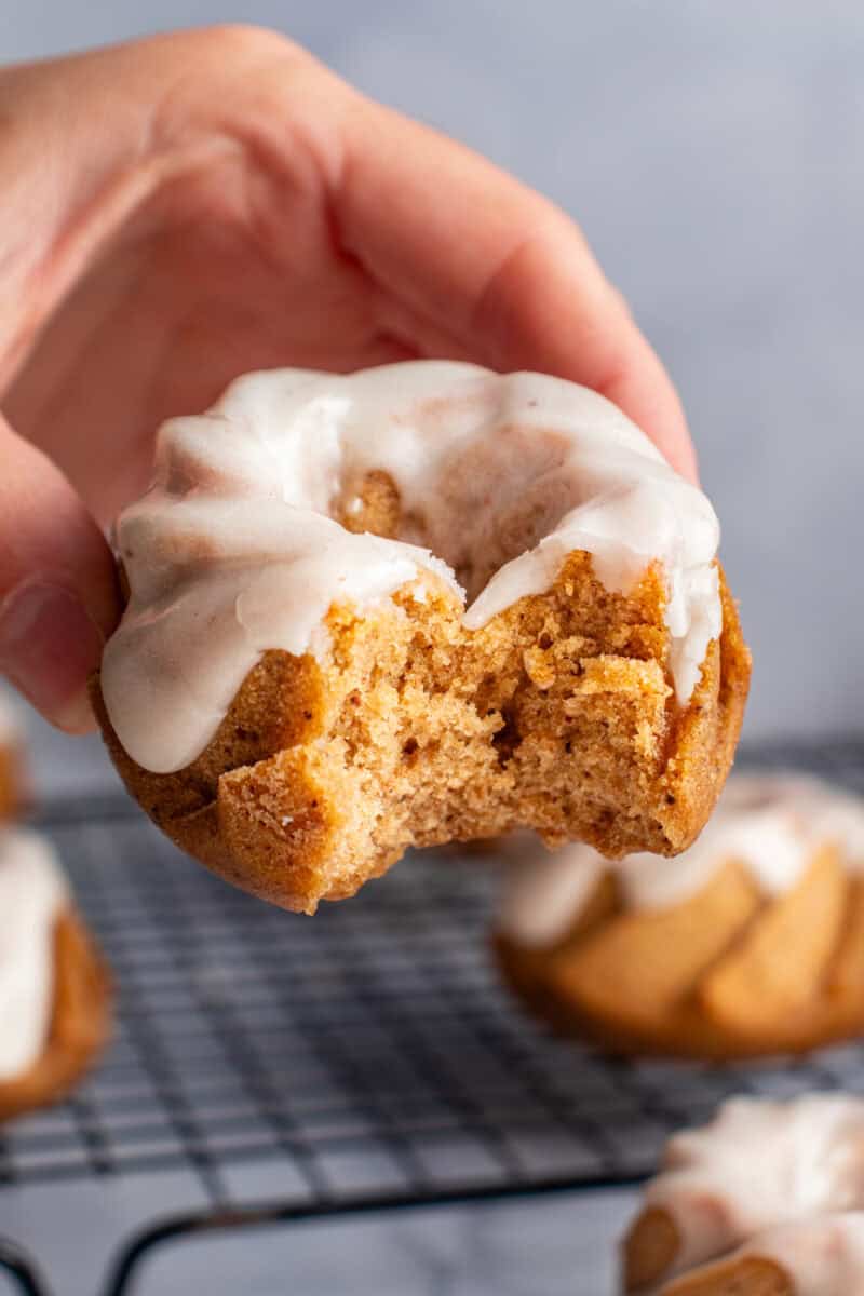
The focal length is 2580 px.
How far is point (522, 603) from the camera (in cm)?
29.8
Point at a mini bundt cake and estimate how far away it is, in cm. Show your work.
Location: (415, 626)
Opposite edges: (109, 642), (736, 621)
Size in the image = sqrt((736 - 109)**2 + (642 - 621)**2) = 627 px
Actual size ~ 7.3 cm
Distance from the camera = focal length * actual size / size in the image = 2580 * 7.3 / 627 = 30.0 cm
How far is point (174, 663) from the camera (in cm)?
29.5
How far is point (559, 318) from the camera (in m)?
0.38
